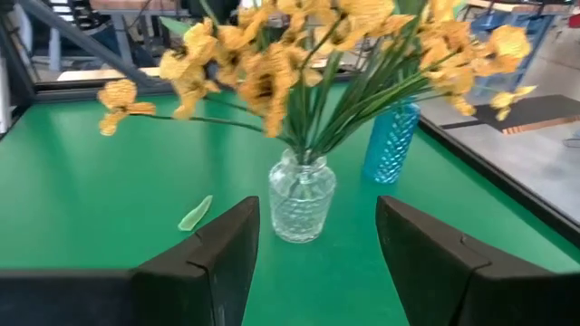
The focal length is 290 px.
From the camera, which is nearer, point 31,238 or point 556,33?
point 31,238

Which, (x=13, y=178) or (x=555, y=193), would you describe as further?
(x=555, y=193)

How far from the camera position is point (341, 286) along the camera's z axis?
0.31 metres

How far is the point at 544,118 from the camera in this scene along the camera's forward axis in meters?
2.81

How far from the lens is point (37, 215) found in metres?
0.36

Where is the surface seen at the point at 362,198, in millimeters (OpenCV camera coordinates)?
(104, 55, 417)

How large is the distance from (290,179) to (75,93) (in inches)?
22.02

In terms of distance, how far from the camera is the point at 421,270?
78 millimetres

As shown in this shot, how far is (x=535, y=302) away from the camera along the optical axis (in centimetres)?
4.6

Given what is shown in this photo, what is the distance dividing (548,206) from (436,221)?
461 mm

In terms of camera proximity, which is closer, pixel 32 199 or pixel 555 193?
pixel 32 199

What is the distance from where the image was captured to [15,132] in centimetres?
50.1

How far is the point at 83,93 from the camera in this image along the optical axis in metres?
0.60

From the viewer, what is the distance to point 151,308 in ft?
0.12

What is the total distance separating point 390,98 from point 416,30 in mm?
48

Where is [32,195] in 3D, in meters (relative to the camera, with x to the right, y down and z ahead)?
(-0.338, 0.047, 0.385)

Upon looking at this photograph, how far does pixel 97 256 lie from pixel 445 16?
39.0 centimetres

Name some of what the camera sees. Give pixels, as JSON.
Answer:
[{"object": "clear vase", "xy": [302, 199]}]
